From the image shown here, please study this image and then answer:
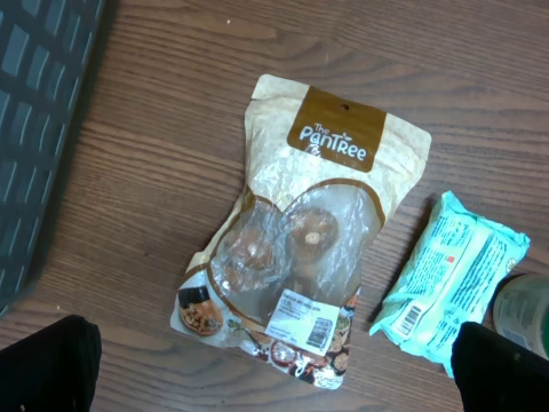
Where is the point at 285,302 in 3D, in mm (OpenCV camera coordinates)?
(8, 72, 277)

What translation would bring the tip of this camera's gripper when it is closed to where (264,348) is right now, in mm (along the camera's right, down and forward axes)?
(-6, 74, 186)

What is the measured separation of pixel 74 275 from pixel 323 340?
0.215 metres

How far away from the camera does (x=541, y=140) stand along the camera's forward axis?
316 mm

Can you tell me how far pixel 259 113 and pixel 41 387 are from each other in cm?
25.6

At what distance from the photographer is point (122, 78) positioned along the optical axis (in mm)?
324

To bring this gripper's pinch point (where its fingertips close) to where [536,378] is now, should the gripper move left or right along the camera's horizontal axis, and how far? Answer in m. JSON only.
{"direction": "right", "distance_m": 0.049}

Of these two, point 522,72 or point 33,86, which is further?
point 522,72

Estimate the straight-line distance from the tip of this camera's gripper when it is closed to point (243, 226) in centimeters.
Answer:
18.9

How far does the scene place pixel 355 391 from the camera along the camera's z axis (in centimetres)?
30.7

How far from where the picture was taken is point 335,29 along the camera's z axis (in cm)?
32.4

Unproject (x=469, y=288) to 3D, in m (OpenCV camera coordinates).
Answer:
(0.148, 0.063, 0.281)

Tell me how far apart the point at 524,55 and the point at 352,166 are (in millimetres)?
191

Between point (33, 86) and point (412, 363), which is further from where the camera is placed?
point (412, 363)

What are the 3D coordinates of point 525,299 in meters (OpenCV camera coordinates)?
(0.183, 0.068, 0.269)

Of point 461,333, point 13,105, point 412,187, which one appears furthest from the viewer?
point 412,187

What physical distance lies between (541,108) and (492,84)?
47 mm

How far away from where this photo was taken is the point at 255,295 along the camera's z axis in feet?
0.920

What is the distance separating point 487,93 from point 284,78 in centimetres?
17.6

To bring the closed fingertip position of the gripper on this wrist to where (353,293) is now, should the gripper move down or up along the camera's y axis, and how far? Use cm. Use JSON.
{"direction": "down", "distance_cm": 3.3}

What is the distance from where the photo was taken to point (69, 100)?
0.270m

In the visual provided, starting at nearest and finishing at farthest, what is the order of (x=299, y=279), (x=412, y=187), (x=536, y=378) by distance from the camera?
(x=536, y=378) → (x=299, y=279) → (x=412, y=187)

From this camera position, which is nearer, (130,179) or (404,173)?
(404,173)

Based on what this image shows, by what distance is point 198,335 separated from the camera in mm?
281

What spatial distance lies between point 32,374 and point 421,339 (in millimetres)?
281

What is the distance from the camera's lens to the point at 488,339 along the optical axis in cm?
8.2

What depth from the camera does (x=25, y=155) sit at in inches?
9.26
